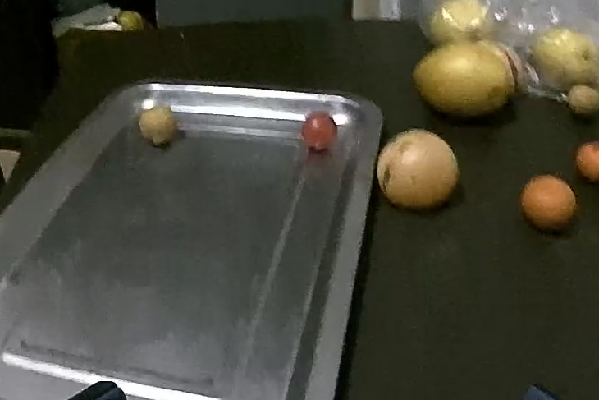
With the camera looking straight north, which compass direction, west or east, leads from the small red fruit at (319, 130) toward the small brown fruit at (157, 124)? Answer: west
Looking at a see-through print of this image from the printed side, is the small red fruit at (319, 130) to the left or right of the small brown fruit at (157, 124)? Answer: right
To get rid of the round tan fruit at (418, 169) with a single half-width crop, which side should I cut away, left or right? Answer: right
